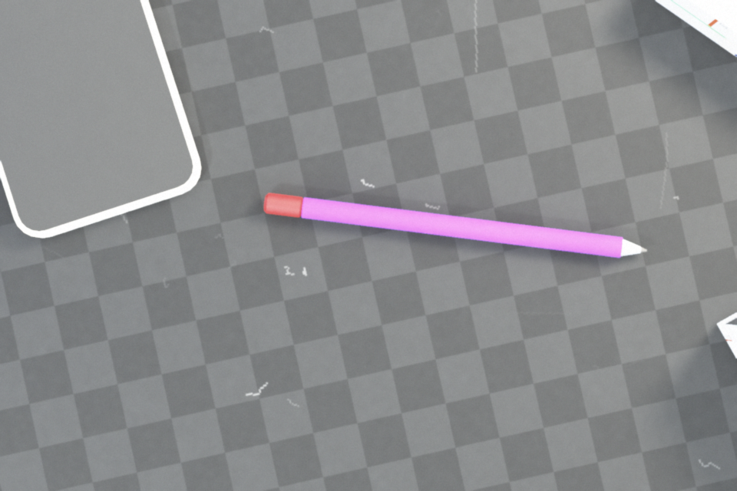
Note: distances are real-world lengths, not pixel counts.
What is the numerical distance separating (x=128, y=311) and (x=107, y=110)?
7.7 centimetres

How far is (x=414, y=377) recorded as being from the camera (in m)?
0.57

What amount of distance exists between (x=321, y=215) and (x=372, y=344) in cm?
5.3

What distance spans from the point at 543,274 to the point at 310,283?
89 millimetres

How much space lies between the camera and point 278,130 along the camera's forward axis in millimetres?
572

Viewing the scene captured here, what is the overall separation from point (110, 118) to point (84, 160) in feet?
0.06

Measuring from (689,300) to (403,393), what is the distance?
0.12 meters

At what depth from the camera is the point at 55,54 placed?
1.852ft

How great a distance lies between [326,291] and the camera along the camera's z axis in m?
0.57

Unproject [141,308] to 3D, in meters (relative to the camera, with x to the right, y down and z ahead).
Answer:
(-0.087, 0.024, 0.570)

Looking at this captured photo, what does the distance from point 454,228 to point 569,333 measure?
60 millimetres

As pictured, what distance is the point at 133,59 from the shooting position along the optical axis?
0.56 metres

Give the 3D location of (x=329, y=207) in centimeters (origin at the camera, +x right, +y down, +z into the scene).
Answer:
(-1.5, -1.4, 56.3)

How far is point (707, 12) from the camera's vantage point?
0.55 metres

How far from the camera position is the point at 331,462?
1.863 ft

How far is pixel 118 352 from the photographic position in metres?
0.57

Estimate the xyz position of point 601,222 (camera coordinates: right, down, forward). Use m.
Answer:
(0.090, -0.009, 0.570)

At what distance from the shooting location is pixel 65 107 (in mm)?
564
